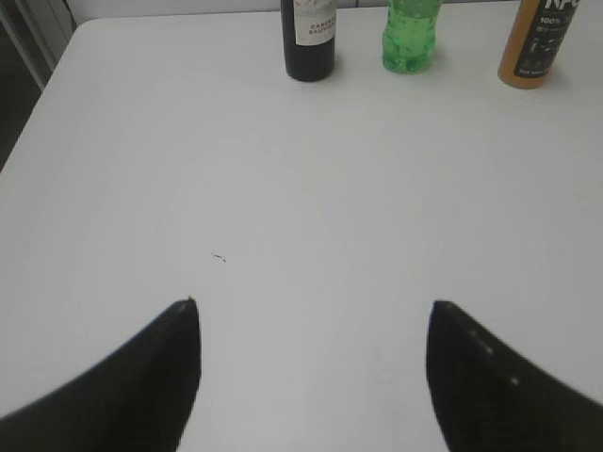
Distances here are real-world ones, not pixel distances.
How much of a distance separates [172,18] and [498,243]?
0.495 m

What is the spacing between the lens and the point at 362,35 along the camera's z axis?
584 millimetres

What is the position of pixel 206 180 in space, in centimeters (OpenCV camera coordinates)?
(-9.1, -3.0, 43.2)

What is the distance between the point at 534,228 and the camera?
38.3 cm

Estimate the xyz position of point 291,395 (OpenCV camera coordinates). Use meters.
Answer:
(-0.008, 0.120, 0.305)

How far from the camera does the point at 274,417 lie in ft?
0.974

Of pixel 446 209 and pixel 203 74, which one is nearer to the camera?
pixel 446 209

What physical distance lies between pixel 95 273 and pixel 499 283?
0.313m

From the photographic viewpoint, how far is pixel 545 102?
489mm

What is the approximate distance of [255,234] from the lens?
391 mm

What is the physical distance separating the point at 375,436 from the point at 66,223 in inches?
11.86

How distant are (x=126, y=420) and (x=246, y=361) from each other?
0.252 m

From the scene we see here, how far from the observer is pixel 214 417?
29.9 cm

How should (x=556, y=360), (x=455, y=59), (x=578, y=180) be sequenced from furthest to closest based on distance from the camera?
(x=455, y=59) → (x=578, y=180) → (x=556, y=360)

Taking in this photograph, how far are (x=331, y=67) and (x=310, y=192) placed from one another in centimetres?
18.4

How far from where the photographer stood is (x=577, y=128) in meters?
0.460

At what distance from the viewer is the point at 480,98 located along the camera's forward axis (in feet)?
1.622

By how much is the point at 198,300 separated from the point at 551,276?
269 mm

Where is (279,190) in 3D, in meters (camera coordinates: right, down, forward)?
(-0.023, -0.020, 0.421)

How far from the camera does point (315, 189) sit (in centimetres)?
41.9

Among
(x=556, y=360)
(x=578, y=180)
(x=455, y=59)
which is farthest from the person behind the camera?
(x=455, y=59)

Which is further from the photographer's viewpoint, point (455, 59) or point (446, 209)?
point (455, 59)

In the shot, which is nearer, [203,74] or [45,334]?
[45,334]
